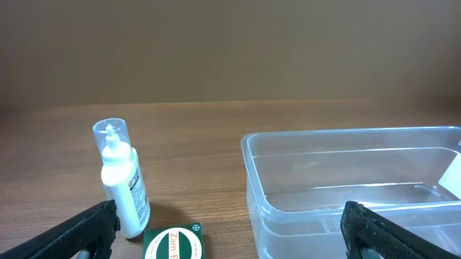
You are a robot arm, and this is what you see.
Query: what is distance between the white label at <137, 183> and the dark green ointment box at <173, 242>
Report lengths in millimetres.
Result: 73 mm
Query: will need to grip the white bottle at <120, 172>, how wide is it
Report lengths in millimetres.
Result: 38 mm
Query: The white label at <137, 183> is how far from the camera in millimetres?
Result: 250 mm
